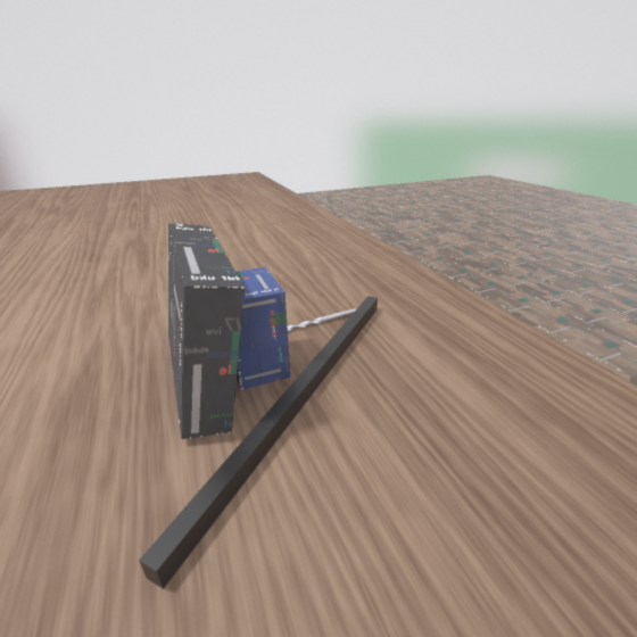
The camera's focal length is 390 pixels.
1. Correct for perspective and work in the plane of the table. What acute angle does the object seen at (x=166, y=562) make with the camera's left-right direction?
about 64 degrees
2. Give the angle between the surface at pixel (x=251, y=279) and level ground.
about 0 degrees
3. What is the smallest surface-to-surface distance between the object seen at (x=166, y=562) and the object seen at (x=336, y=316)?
about 0.4 cm
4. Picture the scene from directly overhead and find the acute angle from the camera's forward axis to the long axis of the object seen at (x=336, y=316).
about 64 degrees
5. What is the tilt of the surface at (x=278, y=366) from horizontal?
about 90 degrees
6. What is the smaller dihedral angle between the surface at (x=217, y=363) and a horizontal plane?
about 90 degrees
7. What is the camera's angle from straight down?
about 61 degrees
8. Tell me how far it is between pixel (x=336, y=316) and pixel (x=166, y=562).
about 21.5 cm
